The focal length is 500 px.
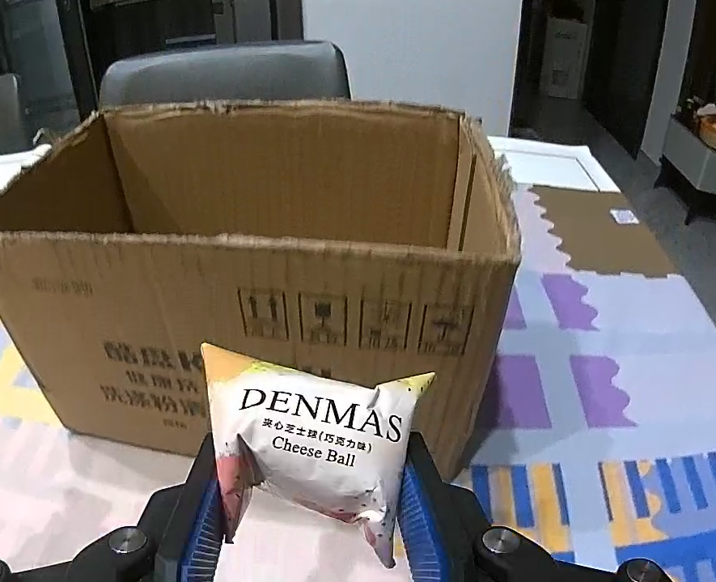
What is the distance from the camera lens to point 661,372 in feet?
1.03

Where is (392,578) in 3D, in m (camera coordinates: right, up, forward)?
(0.019, -0.138, 0.212)

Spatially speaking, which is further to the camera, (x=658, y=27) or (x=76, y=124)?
(x=658, y=27)

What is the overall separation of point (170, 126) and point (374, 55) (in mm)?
1135

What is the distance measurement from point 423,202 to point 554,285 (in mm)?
157

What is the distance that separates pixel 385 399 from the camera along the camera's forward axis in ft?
0.34

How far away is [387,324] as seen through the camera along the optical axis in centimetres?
17.2

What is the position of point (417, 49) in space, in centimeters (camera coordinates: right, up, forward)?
(17.2, 65.9, 125.1)

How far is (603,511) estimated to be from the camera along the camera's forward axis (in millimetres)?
236

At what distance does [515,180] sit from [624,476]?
1.205ft

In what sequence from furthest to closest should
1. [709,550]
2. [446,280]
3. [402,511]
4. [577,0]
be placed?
[577,0] > [709,550] > [446,280] > [402,511]

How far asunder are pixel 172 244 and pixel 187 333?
0.04m

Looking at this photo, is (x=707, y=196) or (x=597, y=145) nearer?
(x=707, y=196)

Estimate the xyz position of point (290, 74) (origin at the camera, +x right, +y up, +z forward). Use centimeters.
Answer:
(-8.8, 30.1, 64.1)

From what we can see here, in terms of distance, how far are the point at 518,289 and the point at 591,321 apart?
6.5cm

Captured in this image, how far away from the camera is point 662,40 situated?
6.618 feet

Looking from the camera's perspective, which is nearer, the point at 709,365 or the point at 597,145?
the point at 709,365

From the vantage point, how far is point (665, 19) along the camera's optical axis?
6.386 ft

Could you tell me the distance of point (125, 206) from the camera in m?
0.32

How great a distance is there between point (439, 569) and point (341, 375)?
0.13 m

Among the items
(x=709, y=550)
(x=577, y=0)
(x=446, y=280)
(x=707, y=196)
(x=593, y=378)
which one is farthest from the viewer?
(x=577, y=0)

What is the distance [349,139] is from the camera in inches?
11.04

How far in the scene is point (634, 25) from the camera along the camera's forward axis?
2.31m
